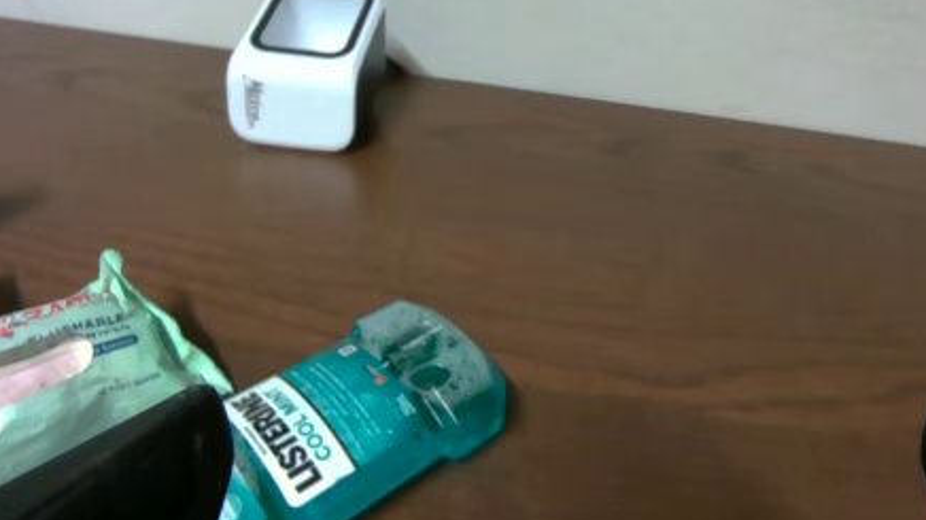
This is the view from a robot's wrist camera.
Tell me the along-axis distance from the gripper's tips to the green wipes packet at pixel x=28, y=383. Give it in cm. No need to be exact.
12
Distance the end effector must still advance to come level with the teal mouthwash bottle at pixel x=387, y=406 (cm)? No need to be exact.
13
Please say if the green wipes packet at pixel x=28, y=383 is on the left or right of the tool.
left
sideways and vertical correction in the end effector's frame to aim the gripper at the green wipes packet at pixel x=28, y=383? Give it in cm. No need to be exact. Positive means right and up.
(-20, -9)
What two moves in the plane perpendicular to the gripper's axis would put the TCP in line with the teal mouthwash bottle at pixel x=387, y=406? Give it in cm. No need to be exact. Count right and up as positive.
(-7, -11)
